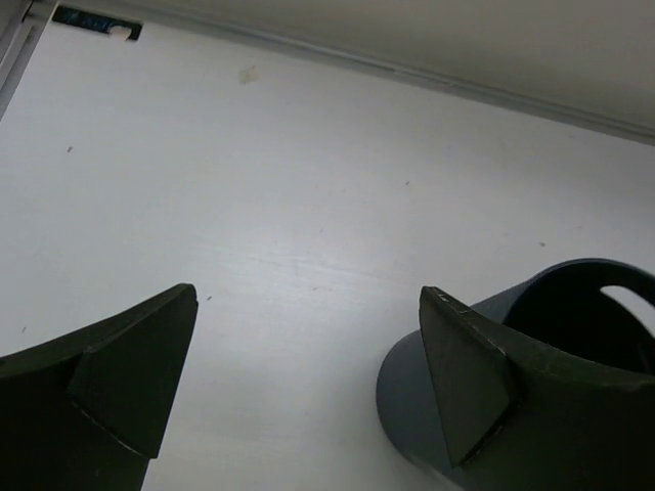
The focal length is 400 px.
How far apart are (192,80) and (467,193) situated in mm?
403

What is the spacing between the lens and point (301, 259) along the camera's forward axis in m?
0.48

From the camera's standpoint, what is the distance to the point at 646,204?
0.61m

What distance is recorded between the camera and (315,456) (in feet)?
1.37

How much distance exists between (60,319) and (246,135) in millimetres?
301

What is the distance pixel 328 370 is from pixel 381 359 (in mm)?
64

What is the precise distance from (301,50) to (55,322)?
1.551 feet

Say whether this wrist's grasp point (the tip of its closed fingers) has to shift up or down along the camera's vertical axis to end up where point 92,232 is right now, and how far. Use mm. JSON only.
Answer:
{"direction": "up", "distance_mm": 35}

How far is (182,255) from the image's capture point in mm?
458

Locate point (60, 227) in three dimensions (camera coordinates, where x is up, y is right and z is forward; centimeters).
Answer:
(2.4, -28.8, 44.3)

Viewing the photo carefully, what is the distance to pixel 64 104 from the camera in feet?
1.61

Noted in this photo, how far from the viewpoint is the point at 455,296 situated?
50.4cm

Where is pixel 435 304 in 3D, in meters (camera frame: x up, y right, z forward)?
(-0.018, 0.037, 0.129)

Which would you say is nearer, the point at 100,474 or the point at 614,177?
the point at 100,474

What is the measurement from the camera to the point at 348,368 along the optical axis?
0.45 metres

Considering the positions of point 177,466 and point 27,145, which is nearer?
point 177,466

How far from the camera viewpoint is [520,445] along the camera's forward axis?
2.90 inches

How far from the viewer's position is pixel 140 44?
537 millimetres

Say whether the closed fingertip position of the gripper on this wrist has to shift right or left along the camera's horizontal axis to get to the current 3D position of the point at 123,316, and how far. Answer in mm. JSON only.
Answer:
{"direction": "left", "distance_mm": 48}

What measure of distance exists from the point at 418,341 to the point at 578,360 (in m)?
0.31

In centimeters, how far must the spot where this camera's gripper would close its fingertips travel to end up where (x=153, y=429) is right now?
6.5

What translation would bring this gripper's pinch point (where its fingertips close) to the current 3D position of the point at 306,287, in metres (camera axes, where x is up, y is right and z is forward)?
(-0.028, -0.010, 0.322)

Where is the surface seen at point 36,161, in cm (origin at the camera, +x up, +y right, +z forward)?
(10.3, -32.9, 46.2)

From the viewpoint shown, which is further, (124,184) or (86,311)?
(124,184)

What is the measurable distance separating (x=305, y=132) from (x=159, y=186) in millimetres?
201

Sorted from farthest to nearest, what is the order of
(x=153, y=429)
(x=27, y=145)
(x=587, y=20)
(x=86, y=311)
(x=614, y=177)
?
(x=614, y=177)
(x=587, y=20)
(x=27, y=145)
(x=86, y=311)
(x=153, y=429)

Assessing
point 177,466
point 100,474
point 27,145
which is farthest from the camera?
point 27,145
